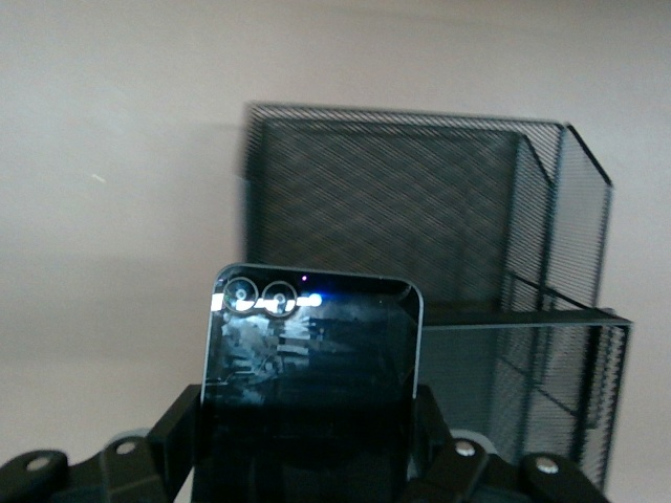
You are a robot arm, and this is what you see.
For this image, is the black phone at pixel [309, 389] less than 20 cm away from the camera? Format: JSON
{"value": true}

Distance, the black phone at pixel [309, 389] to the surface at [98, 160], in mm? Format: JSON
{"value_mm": 301}

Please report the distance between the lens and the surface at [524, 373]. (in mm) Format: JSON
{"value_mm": 358}

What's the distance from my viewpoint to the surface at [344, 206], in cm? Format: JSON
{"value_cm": 36.8}

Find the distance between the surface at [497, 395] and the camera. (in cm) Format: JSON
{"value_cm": 40.5}

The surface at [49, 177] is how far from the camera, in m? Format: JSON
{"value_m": 0.334}

